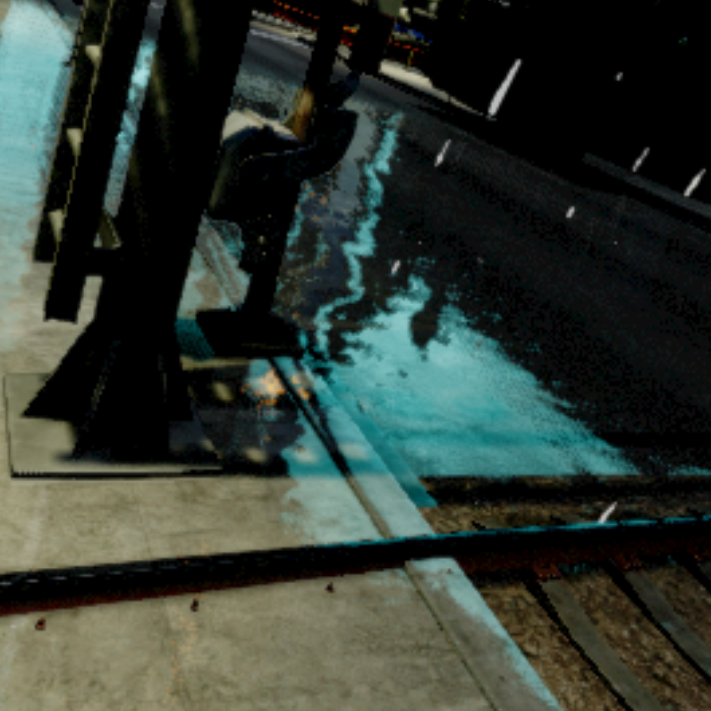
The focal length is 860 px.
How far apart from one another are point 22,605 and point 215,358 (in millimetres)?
2812

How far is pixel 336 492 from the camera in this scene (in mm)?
5294

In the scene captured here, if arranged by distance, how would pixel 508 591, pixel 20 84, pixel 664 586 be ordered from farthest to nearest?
pixel 20 84 → pixel 664 586 → pixel 508 591

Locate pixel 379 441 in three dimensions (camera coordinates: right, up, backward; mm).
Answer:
(210, -568, -6422)

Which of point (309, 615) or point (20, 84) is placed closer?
point (309, 615)

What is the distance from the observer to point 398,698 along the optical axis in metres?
3.96

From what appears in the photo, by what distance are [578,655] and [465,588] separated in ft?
2.28

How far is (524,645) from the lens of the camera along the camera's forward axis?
4.72 m

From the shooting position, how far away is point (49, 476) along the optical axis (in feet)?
15.4

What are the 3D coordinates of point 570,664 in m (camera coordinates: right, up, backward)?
(1.13, -1.54, -4.67)

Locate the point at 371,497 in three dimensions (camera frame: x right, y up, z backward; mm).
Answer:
(128, -785, -5284)

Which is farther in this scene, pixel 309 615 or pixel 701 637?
pixel 701 637

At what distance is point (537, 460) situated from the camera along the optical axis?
6.95 metres

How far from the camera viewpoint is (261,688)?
3848 millimetres

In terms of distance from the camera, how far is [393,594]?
4.58 metres

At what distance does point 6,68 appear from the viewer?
581 inches

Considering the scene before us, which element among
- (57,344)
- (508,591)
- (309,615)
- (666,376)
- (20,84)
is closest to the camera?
(309,615)

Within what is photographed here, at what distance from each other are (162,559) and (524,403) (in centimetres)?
447

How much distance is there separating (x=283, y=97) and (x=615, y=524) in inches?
783

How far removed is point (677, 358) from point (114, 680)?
8.44 m

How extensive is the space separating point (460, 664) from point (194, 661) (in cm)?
120

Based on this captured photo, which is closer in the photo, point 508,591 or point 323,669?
point 323,669

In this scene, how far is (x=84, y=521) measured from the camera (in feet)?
14.8
